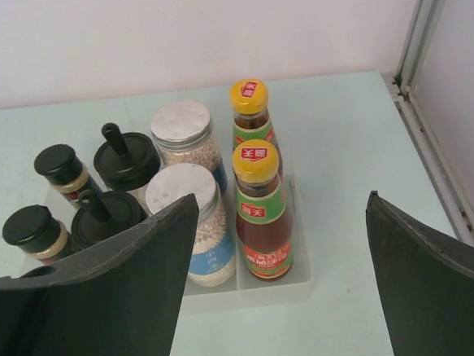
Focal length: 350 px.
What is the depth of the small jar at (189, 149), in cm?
33.1
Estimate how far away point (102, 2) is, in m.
0.468
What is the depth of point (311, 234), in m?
0.425
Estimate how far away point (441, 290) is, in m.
0.080
